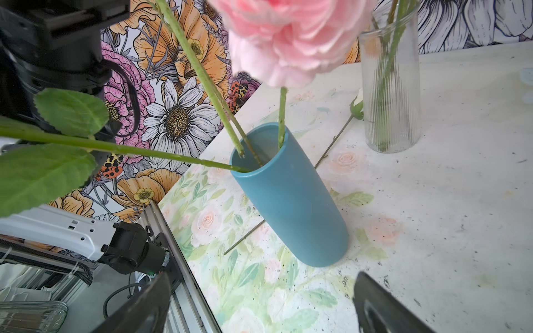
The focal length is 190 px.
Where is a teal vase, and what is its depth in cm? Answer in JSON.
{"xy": [291, 198], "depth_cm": 19.0}
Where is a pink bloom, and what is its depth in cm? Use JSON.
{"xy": [288, 37], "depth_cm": 6.9}
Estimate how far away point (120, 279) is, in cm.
55.2
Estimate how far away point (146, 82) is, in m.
0.619
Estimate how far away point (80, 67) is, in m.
0.153
